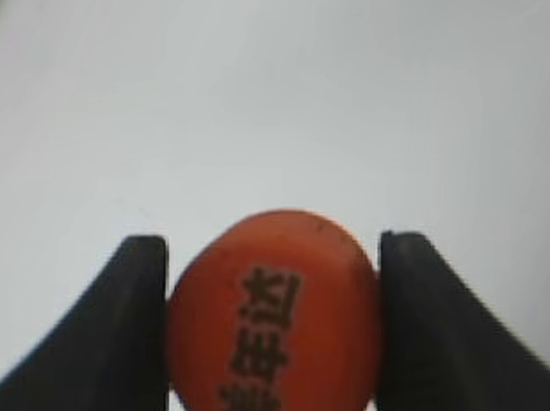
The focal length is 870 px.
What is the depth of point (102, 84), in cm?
32.3
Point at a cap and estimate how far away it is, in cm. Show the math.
Position in the image: (276, 331)
Edge pixels: (168, 334), (380, 334)
Apparent size = 380 - 168 = 212 px
Real size ~ 2.6 cm
Distance from the camera = focal length * real size / apparent size = 870 * 2.6 / 212 = 10.7 cm
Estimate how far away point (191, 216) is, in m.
0.324
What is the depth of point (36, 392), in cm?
8.1
